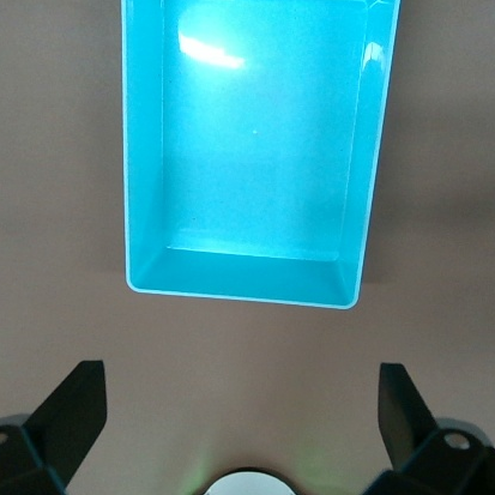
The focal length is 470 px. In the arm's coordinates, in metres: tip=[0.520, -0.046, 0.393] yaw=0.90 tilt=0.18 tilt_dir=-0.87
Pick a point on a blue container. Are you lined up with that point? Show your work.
Blue container: at (258, 61)
Where the gripper would land: (273, 179)
Gap right in the image ≈ -0.015 m
Gap up in the image ≈ 0.133 m
Image right, in the arm's axes = (cos(yaw), sin(yaw)) = (cos(0.90), sin(0.90)) = (0.622, 0.783)
Image up, in the arm's axes = (-sin(yaw), cos(yaw)) = (-0.783, 0.622)
Move = gap right * image right + gap up * image up = -0.015 * (0.622, 0.783) + 0.133 * (-0.783, 0.622) = (-0.113, 0.071) m
New position = tip + move = (0.520, -0.046) + (-0.113, 0.071) = (0.407, 0.025) m
Length of the move = sqrt((-0.113)^2 + 0.071^2) = 0.133 m
Lined up (within 0.02 m)? 0.133 >= 0.02, so no
